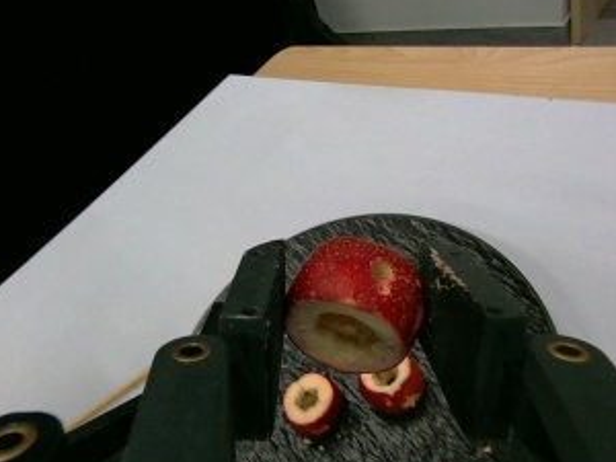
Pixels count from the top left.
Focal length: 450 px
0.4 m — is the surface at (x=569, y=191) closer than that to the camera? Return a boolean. True
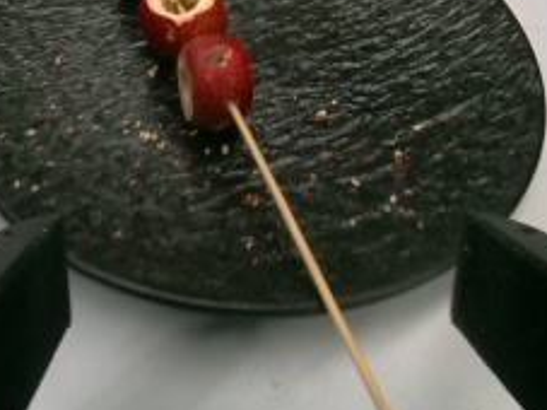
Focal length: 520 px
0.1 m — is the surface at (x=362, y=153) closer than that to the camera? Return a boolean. False
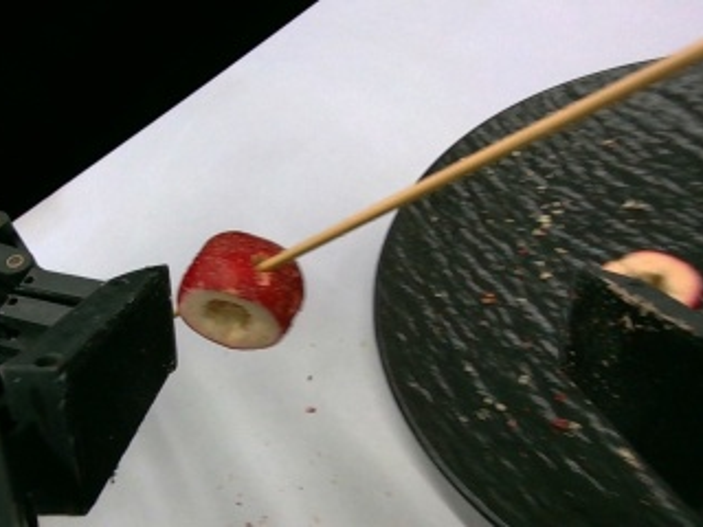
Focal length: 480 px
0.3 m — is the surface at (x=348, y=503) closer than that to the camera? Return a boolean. True
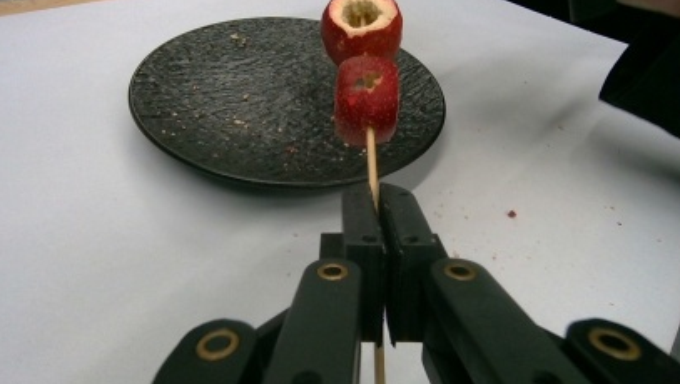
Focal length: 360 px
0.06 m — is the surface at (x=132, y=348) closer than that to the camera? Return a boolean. False
